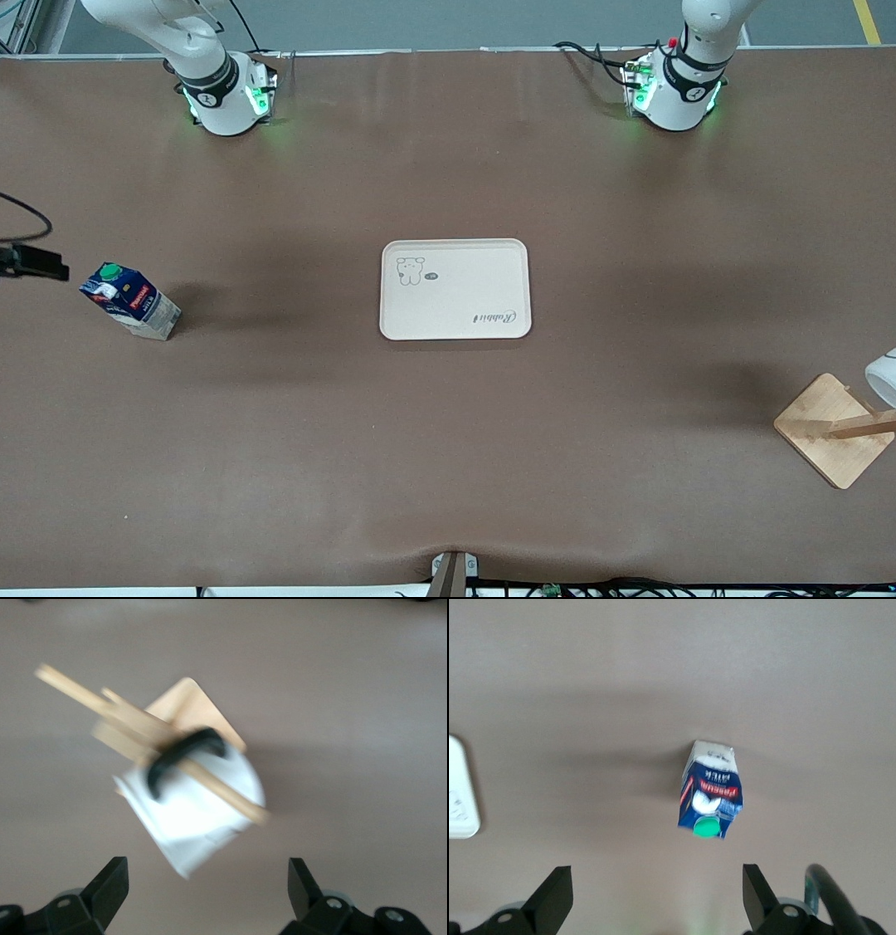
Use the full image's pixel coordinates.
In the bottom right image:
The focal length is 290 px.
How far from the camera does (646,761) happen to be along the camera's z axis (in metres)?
0.56

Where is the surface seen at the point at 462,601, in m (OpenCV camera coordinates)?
(-0.348, -0.275, 0.477)

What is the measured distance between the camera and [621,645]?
49.1cm

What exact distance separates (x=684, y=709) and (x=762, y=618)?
0.646 ft

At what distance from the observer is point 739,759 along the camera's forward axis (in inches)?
21.56

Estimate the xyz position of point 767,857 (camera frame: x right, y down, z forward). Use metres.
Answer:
(0.202, 0.193, 0.615)

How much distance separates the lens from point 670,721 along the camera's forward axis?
52.9 centimetres

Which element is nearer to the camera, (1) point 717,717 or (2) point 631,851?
(1) point 717,717

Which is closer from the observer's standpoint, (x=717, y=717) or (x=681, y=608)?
(x=681, y=608)

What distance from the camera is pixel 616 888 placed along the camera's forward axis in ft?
2.14

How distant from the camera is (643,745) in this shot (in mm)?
545

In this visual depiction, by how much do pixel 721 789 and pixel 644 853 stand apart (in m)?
0.31

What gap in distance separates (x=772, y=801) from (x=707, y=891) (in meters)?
0.25

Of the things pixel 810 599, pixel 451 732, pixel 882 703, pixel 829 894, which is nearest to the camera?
pixel 829 894

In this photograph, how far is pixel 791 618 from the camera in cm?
46.9

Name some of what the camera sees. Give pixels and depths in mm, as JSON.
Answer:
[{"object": "milk", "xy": [709, 796], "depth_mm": 363}]

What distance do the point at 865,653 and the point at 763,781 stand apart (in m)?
0.28

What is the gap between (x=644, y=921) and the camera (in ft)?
2.23
